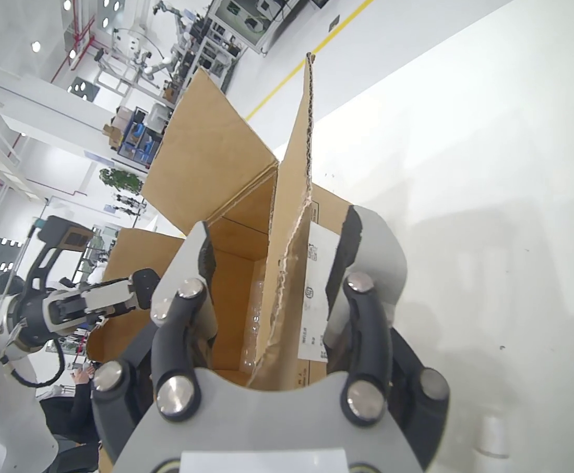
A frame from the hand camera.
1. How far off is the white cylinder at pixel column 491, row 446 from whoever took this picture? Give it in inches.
7 in
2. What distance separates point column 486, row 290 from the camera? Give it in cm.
22 cm
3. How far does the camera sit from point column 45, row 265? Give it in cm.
31 cm
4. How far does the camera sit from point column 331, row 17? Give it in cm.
209 cm
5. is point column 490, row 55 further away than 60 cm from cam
no
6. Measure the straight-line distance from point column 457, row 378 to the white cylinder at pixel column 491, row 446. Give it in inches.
2 in
